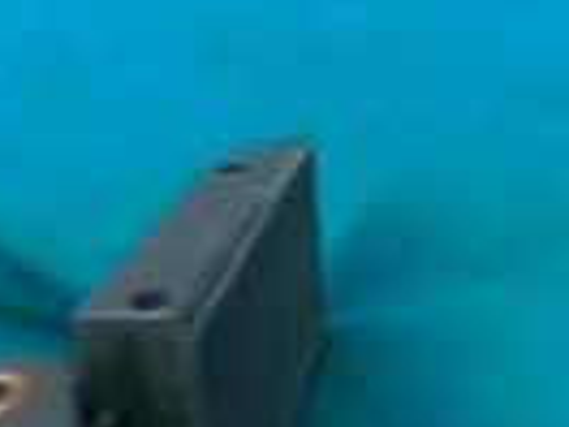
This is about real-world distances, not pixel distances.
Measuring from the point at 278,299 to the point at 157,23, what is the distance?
85 mm

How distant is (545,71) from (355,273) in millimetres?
47

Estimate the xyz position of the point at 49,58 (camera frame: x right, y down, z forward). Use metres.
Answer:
(-0.035, -0.025, 0.158)

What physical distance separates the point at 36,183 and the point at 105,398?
0.233 feet

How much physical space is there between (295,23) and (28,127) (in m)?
0.04

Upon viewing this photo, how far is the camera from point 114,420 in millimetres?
72

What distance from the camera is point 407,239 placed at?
121 mm

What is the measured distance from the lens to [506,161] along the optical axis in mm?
127

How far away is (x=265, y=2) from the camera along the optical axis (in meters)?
0.16

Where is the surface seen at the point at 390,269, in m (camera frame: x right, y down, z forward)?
(0.013, 0.007, 0.118)

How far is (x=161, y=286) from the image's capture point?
74 mm

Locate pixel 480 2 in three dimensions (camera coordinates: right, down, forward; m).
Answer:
(0.032, -0.035, 0.152)

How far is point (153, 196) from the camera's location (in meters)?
0.14

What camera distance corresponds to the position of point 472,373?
0.10 meters

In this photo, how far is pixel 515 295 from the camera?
113 millimetres

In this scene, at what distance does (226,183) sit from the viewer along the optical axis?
9.3 centimetres

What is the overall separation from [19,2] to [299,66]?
4.9 cm
